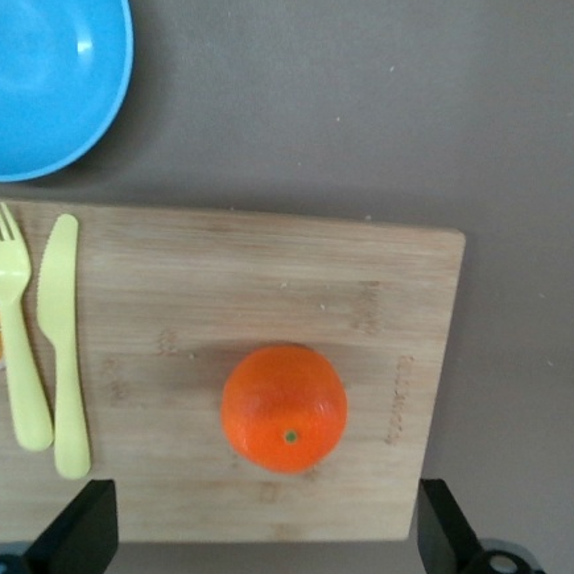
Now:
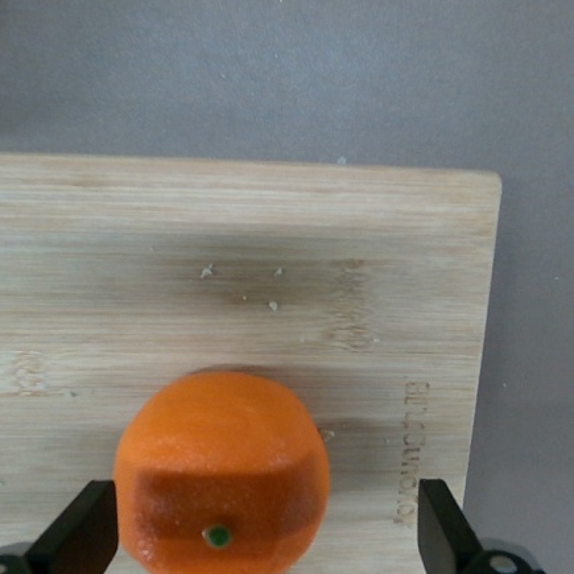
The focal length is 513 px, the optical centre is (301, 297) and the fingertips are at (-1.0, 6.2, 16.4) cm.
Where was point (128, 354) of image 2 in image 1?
[230, 332]
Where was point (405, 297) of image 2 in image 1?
[402, 305]
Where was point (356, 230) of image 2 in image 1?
[375, 263]
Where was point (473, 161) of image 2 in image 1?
[449, 221]
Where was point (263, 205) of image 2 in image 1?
[321, 247]
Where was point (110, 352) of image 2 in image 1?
[219, 331]
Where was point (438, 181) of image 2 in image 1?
[427, 236]
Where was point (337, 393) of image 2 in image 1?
[356, 361]
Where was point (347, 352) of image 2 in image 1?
[364, 336]
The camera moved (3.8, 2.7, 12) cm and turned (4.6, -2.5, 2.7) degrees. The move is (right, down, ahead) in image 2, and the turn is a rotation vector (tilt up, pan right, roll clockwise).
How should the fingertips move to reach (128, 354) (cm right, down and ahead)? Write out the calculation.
Same point in image 1: (230, 332)
Lens distortion: small
Without the rotation = (230, 332) rotated by (-4.6, 2.5, -2.7) degrees = (255, 376)
Disparity in x = 255 - 128 = 127 px
Pixels from centre = 255 - 301 = -46 px
Depth = (focal length · move right - pixels from centre · move ahead) / disparity = (513 · 3.8 - (-46) · 12) / 127 = (1949.4 - (-552)) / 127 = 2501.4 / 127 = 19.7 cm
Right of the camera = (x - centre x) · depth / focal length = (128 - 301) · 19.7 / 513 = -6.6 cm
Down from the camera = (y - centre y) · depth / focal length = (354 - 297) · 19.7 / 513 = 2.2 cm
Offset = (right, down, depth) - fingertips = (-6.6, 2.2, 19.7) - (-1.0, 6.2, 16.4) = (-5.6, -4.0, 3.3) cm
Between the fingers? no
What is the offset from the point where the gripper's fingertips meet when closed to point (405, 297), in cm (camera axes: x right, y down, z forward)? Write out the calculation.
Same point in image 1: (402, 305)
Lens distortion: small
Without the rotation = (402, 305) rotated by (-4.6, 2.5, -2.7) degrees = (427, 341)
Disparity in y = 341 - 297 = 44 px
Pixels from centre = 341 - 297 = 44 px
Depth = (focal length · move down - pixels from centre · move ahead) / disparity = (513 · 2.7 - 44 · 12) / 44 = (1385.1 - 528) / 44 = 857.1 / 44 = 19.5 cm
Right of the camera = (x - centre x) · depth / focal length = (405 - 301) · 19.5 / 513 = 4.0 cm
Down from the camera = (y - centre y) · depth / focal length = (297 - 297) · 19.5 / 513 = 0.0 cm
Offset = (right, down, depth) - fingertips = (4.0, 0.0, 19.5) - (-1.0, 6.2, 16.4) = (5.0, -6.2, 3.1) cm
Between the fingers? no
